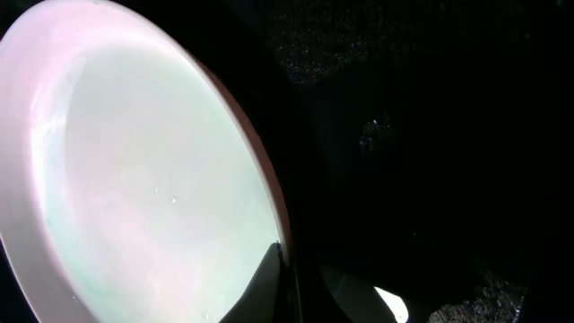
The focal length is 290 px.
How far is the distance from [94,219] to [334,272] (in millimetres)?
130

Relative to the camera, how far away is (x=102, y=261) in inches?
6.20

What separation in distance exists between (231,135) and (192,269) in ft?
0.21

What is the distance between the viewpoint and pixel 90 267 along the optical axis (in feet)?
0.53

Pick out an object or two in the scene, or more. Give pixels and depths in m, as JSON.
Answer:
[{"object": "plate", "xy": [143, 179], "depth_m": 0.132}]

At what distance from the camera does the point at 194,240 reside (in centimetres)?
12.4

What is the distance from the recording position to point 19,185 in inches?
6.48

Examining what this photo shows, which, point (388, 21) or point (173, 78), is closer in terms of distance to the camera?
point (388, 21)

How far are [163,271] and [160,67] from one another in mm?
92

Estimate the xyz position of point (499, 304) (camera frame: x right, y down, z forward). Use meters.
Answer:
(0.062, 0.042, 0.083)

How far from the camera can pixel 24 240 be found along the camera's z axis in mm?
169

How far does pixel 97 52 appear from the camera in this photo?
0.13 metres

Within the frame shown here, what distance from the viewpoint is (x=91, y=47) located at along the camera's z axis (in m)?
0.13

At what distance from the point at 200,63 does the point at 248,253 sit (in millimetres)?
74

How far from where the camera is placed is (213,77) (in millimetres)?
106

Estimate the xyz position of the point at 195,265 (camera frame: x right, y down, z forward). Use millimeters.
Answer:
(-39, 46, 126)

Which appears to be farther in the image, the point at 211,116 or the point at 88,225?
the point at 88,225
